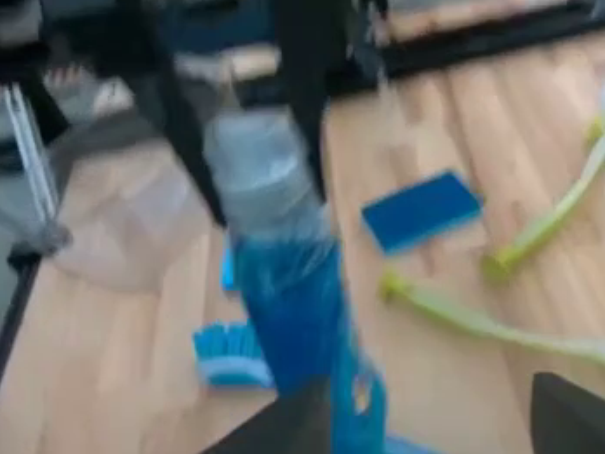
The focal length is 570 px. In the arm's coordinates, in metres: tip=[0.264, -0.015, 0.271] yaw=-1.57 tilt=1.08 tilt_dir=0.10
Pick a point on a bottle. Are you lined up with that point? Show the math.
Bottle: pixel (294, 282)
Where the gripper would land, going straight down: below the image
Gap right in the image ~ -0.049 m
Gap up in the image ~ 0.076 m
Image right, in the arm's axes = (cos(yaw), sin(yaw)) = (cos(-1.57), sin(-1.57)) = (0.001, -1.000)
Image up, in the arm's axes = (-sin(yaw), cos(yaw)) = (1.000, 0.001)
Move = gap right * image right + gap up * image up = -0.049 * (0.001, -1.000) + 0.076 * (1.000, 0.001) = (0.076, 0.049) m
Target = tip + move = (0.264, -0.015) + (0.076, 0.049) = (0.340, 0.034) m
Length of the move = sqrt(0.076**2 + 0.049**2) = 0.090 m
Lined up (within 0.02 m)? 0.090 >= 0.02, so no
